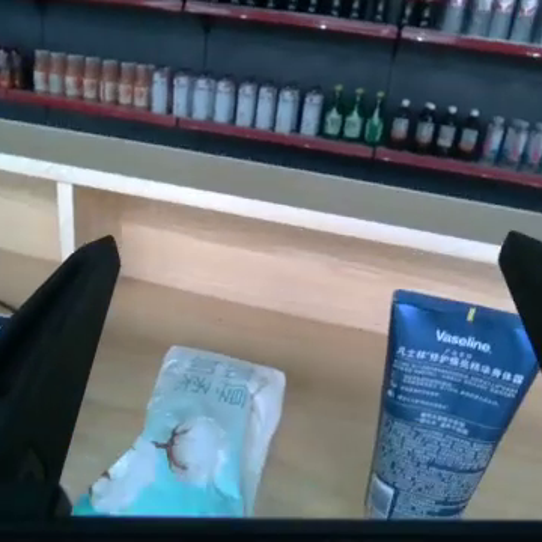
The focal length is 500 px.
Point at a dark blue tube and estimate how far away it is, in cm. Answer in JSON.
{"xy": [461, 359], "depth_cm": 26.7}
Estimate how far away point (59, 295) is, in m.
0.10
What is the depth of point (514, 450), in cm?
46.3
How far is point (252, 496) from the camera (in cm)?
33.3
